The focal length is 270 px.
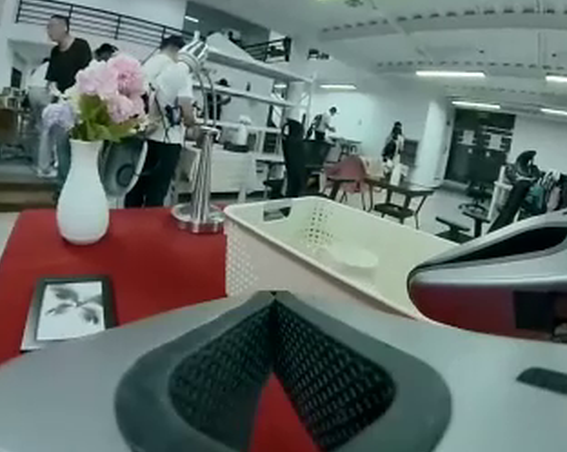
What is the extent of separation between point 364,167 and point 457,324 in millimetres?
3507

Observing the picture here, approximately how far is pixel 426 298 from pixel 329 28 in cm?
473.5

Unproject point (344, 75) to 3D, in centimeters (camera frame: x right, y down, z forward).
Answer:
(125.4, -293.3, 482.0)

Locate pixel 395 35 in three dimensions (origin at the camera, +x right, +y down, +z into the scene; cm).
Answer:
(169.3, -268.6, 321.6)

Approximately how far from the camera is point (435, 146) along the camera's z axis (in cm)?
494.4

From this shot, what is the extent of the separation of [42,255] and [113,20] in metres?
5.581

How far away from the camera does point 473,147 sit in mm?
4937

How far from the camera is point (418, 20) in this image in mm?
2764

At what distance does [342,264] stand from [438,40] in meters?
4.520

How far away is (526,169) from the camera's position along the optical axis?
55.78 inches

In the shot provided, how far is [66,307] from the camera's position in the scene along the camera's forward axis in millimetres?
309

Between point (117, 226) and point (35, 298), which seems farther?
point (117, 226)

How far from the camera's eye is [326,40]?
3.773m

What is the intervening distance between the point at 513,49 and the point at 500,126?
2032mm

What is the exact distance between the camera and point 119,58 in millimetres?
332

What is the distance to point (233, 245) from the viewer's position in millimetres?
396

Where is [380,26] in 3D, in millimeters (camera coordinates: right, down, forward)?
(1454, -2776, 3137)

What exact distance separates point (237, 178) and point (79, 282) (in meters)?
2.182

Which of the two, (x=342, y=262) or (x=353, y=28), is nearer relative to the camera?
(x=342, y=262)

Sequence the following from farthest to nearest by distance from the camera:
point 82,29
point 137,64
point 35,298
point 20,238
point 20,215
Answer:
1. point 82,29
2. point 20,215
3. point 20,238
4. point 137,64
5. point 35,298

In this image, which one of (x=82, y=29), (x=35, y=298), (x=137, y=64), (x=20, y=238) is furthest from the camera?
(x=82, y=29)

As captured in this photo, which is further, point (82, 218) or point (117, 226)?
point (117, 226)

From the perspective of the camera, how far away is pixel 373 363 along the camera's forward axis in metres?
0.065
